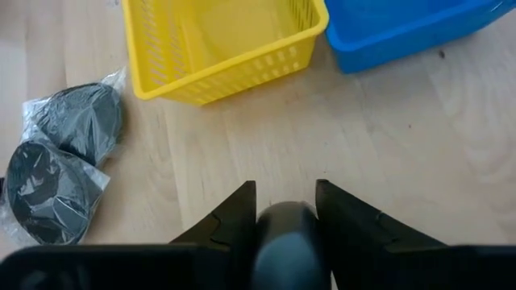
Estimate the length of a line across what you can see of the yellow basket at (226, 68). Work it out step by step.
Physical size ~ 11.1 cm
Edge pixels: (128, 52), (312, 52)
Size in pixels = 312 - 128 = 184 px
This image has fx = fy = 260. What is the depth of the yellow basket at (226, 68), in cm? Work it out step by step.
Distance = focal length * physical size / size in pixels = 260 * 11.1 / 184 = 15.7 cm
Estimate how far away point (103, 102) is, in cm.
21.0
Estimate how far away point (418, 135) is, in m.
0.158
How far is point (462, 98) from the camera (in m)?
0.156
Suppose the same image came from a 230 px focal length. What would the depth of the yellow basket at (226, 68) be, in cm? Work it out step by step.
Distance = focal length * physical size / size in pixels = 230 * 11.1 / 184 = 13.9 cm
